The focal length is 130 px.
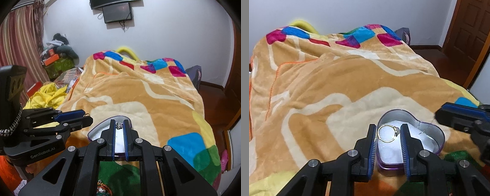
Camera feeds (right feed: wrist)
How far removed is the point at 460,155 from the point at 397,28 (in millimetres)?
1633

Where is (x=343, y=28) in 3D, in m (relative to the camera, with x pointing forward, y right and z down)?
(1.242, -0.296, -0.727)

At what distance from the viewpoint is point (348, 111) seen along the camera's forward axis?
23.0 cm

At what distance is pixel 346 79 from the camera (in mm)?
262

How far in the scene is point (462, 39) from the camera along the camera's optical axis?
140.8cm

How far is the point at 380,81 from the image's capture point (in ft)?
0.90

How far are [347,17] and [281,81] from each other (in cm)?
113.2

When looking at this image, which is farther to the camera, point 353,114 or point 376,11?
point 376,11

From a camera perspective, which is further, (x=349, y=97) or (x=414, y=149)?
(x=349, y=97)

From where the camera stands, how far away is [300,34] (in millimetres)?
479

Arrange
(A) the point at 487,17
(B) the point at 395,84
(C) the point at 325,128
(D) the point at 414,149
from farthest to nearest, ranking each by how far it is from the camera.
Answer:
1. (A) the point at 487,17
2. (B) the point at 395,84
3. (C) the point at 325,128
4. (D) the point at 414,149

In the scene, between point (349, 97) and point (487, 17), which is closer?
point (349, 97)

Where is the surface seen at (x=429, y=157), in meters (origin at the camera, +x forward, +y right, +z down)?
(0.069, 0.036, 0.037)

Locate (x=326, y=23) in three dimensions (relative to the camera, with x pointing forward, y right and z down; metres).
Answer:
(1.130, -0.458, -0.738)

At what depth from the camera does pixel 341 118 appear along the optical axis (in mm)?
219

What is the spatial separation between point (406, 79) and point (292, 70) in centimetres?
34.7

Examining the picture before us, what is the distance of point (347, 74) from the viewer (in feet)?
0.89

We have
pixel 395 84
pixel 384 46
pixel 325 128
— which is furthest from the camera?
pixel 384 46

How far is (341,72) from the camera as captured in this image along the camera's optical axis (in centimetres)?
27.1

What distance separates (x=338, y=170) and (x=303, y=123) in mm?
157

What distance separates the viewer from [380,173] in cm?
15.3

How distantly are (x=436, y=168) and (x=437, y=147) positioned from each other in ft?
0.37

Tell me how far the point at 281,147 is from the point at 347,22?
1359 millimetres
